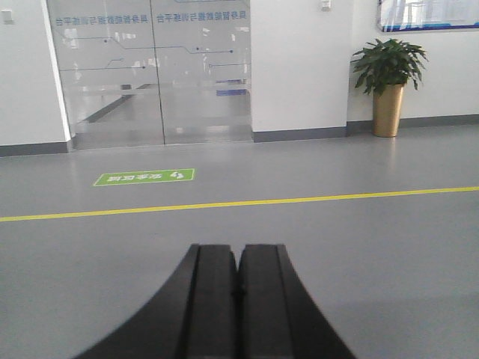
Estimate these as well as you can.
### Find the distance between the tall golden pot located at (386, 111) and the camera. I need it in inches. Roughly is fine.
141in.

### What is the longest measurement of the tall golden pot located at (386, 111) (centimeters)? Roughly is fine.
49cm.

